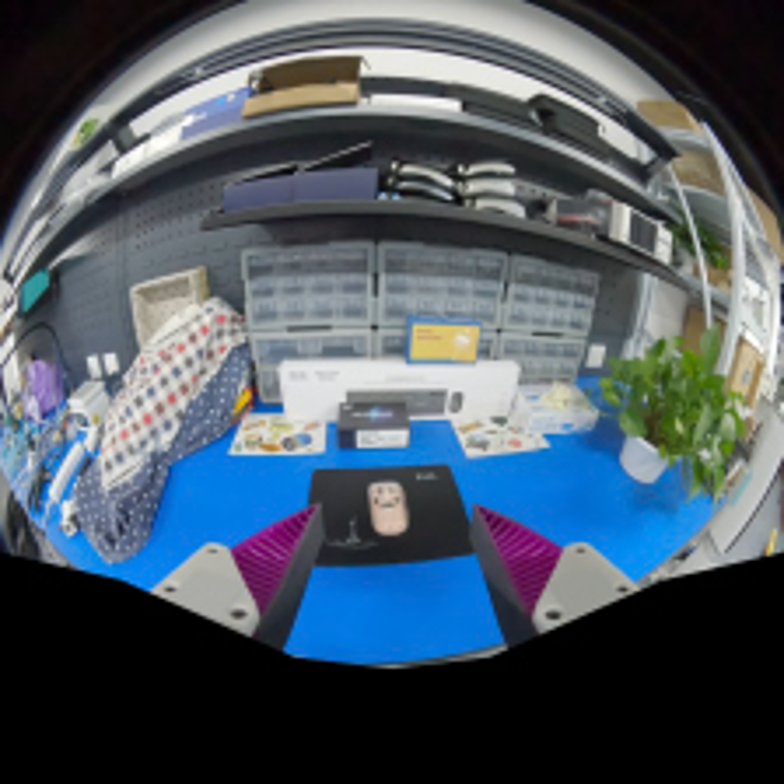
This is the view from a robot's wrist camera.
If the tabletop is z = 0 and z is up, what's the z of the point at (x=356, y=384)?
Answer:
It's 0.098 m up.
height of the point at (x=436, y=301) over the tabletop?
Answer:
Its height is 0.264 m.
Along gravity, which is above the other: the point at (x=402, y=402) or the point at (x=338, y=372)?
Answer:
It's the point at (x=338, y=372).
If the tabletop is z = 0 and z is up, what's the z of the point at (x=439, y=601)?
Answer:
Its height is 0.000 m.
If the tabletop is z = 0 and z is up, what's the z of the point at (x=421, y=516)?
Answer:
It's 0.000 m up.
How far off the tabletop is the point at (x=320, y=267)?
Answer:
It's 0.337 m up.
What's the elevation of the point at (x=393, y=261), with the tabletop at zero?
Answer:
It's 0.349 m up.
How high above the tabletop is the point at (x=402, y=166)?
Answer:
Its height is 0.551 m.
